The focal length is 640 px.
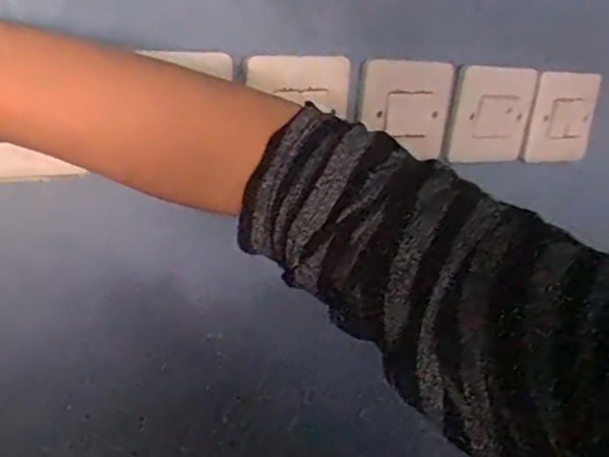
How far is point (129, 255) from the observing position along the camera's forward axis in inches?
16.68

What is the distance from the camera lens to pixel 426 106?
0.498 metres

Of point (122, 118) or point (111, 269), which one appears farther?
point (111, 269)

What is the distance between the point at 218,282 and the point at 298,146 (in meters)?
0.155

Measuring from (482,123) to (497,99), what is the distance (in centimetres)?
2.4

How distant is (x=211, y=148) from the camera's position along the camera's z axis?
310 mm

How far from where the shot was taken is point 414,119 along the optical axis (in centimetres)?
50.0

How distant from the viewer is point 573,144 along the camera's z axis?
1.928 feet

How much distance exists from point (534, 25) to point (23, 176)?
0.403 m

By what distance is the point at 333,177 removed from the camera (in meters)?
0.297

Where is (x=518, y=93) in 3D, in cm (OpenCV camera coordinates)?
(18.0, -11.4, 53.8)

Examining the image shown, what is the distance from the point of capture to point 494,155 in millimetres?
554

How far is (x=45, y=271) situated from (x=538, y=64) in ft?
1.490

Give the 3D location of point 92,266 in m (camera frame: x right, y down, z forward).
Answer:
(-0.141, 0.025, 0.423)

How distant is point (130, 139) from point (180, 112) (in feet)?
0.093

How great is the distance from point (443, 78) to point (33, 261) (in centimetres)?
32.5

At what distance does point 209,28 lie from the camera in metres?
0.491

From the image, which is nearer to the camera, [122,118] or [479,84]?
[122,118]

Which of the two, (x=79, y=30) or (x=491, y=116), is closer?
(x=79, y=30)

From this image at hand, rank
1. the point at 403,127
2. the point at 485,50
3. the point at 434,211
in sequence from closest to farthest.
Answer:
the point at 434,211 < the point at 403,127 < the point at 485,50

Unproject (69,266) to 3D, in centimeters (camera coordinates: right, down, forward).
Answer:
(-15.5, 2.5, 41.9)

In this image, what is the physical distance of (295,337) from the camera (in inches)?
17.54

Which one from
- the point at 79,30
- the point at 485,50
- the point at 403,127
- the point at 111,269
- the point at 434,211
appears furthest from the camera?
the point at 485,50
